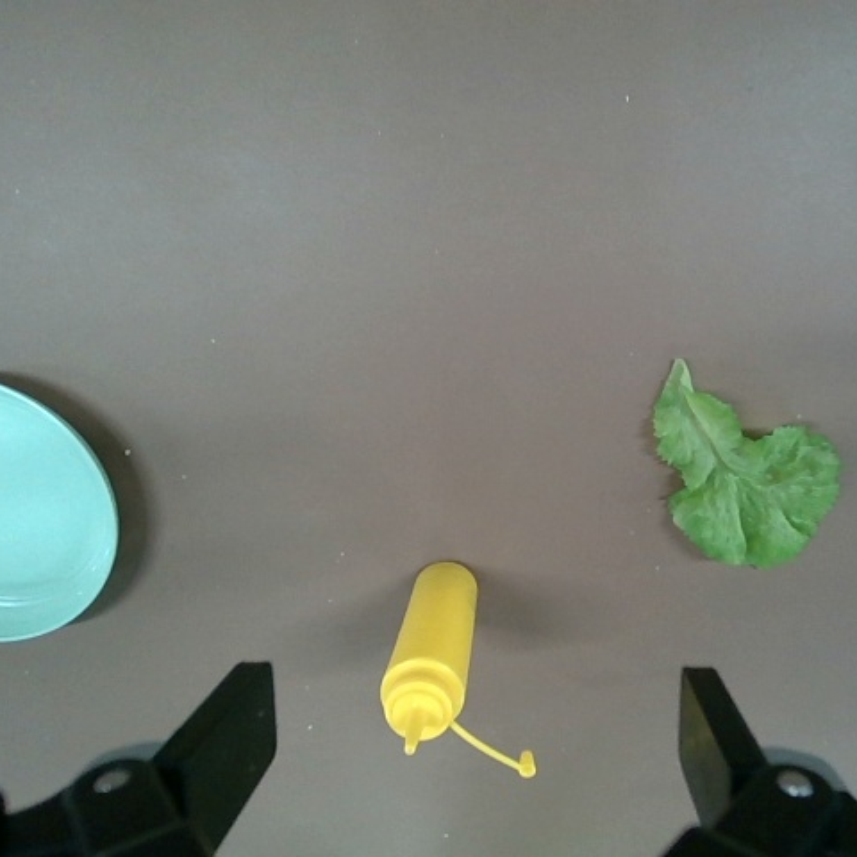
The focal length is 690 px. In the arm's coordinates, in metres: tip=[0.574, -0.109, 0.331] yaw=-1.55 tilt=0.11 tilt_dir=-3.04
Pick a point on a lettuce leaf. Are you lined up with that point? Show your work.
Lettuce leaf: at (748, 491)
Spot straight below the gripper: (504, 409)
Gap right in the picture ≈ 0.173 m
Gap up in the picture ≈ -0.060 m
Picture right, in the arm's axes = (cos(yaw), sin(yaw)) = (cos(-1.55), sin(-1.55)) = (0.021, -1.000)
Picture up, in the arm's axes = (-sin(yaw), cos(yaw)) = (1.000, 0.021)
Move = gap right * picture right + gap up * picture up = 0.173 * (0.021, -1.000) + (-0.060) * (1.000, 0.021) = (-0.056, -0.174) m
New position = tip + move = (0.574, -0.109) + (-0.056, -0.174) = (0.518, -0.283) m
Distance to move = sqrt((-0.056)^2 + (-0.174)^2) = 0.183 m
Lined up (within 0.02 m)? 0.183 >= 0.02, so no
